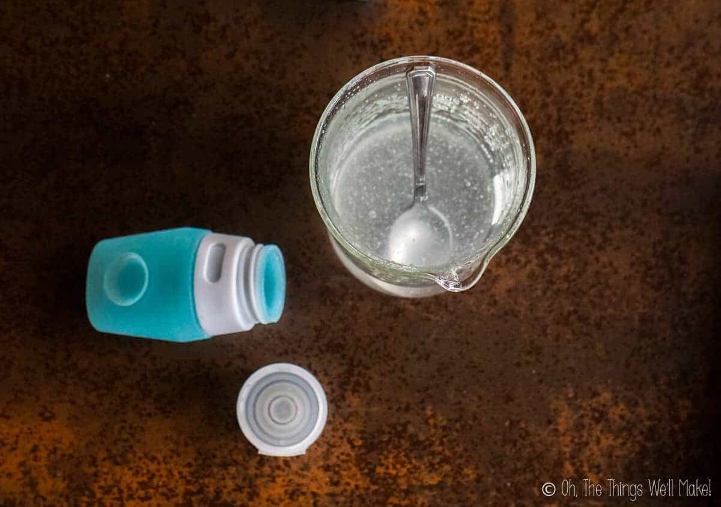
### Can you estimate how wide the teal silicone bottle actually is, in millimeters? Roughly is fine. Spell it out.
forty-nine millimetres

### Give your best guess for how wide the cap lid is. In millimeters, please. Roughly is fine. Spell it out.
forty-two millimetres

### I'm curious how wide the glass beaker is. In millimeters, please. Roughly is fine. Spell it out.
ninety-nine millimetres

